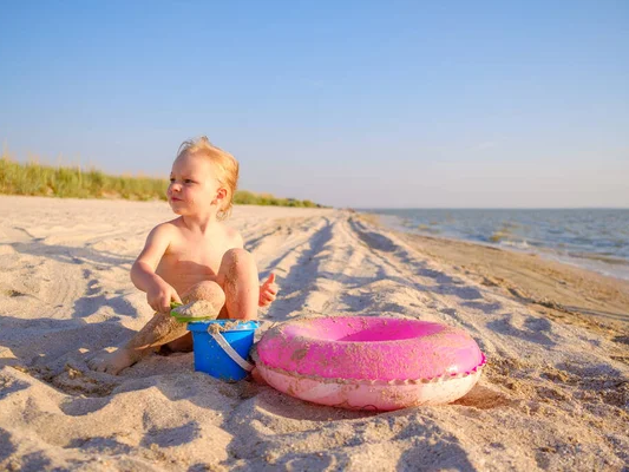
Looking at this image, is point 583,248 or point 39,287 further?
point 583,248

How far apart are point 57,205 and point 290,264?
4647mm

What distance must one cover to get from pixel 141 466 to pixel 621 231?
20.6 m

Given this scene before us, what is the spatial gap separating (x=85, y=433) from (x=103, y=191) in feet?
43.6

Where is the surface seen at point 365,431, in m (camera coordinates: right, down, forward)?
(0.18, 0.68, 1.82)

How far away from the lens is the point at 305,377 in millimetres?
2076

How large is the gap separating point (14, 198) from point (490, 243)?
11.0 m

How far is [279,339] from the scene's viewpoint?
7.42ft

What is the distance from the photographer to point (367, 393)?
6.64 ft

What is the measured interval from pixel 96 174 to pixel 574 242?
43.0ft

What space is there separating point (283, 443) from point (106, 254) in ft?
13.9

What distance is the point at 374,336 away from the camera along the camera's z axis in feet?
8.96

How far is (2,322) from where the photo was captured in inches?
121

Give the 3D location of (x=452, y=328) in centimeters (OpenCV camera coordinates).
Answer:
(63, 43, 243)

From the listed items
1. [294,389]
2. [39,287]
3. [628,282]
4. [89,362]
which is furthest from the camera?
[628,282]

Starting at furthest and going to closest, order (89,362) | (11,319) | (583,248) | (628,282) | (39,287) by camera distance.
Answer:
(583,248), (628,282), (39,287), (11,319), (89,362)

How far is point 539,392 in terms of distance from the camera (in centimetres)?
245

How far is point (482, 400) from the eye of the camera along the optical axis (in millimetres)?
2326

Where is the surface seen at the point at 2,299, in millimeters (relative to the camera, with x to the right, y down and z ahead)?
(-2049, 415, 3440)

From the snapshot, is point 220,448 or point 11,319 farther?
point 11,319

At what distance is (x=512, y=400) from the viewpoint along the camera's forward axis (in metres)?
2.28

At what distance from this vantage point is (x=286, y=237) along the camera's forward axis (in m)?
9.98

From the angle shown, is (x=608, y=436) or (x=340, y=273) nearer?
(x=608, y=436)
